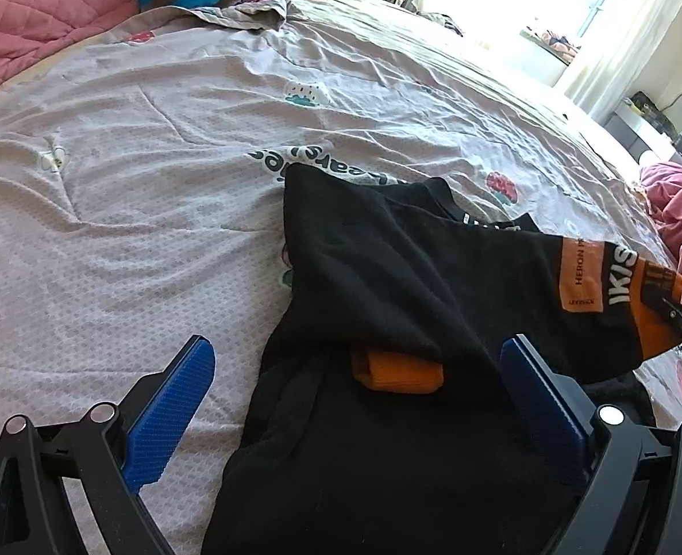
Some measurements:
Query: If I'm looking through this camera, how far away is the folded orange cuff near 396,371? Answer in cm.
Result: 19.2 cm.
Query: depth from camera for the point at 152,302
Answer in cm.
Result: 18.6 cm.
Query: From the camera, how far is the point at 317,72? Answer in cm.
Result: 45.2 cm.
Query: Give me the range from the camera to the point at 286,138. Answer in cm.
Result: 32.9 cm.
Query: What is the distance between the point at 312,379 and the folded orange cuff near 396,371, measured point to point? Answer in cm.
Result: 4.9 cm.
